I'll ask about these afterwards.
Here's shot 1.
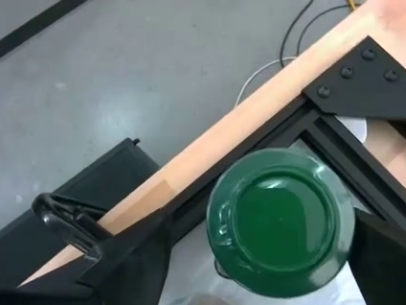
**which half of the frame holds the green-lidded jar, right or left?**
right

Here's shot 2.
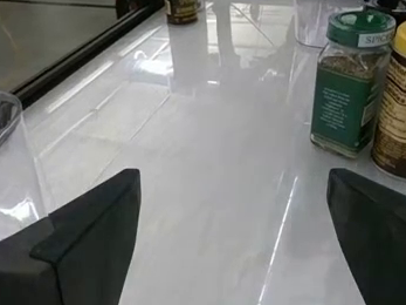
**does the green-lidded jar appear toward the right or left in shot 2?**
right

